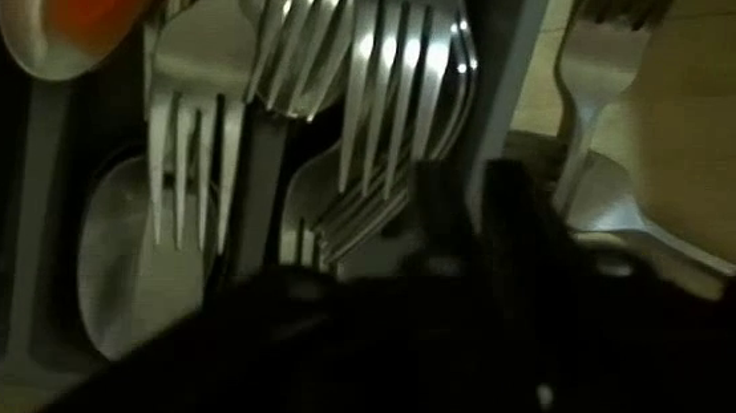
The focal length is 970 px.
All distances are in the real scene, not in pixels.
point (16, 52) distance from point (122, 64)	4 centimeters.
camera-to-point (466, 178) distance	28 centimeters.
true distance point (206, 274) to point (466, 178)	8 centimeters.
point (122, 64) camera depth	27 centimeters.
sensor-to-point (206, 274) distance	29 centimeters.
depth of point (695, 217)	34 centimeters.
